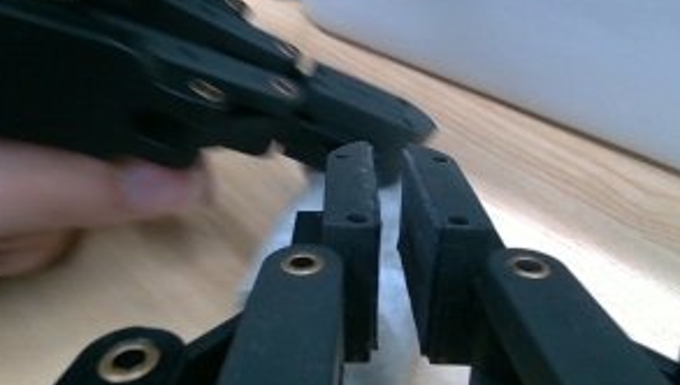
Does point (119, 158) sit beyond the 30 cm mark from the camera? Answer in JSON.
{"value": false}
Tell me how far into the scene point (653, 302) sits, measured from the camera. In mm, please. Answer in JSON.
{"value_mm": 148}
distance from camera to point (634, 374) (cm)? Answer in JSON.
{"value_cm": 5.0}
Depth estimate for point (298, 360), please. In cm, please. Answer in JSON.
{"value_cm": 5.1}
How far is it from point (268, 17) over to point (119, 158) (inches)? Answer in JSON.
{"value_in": 6.7}
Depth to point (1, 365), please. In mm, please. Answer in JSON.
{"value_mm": 159}
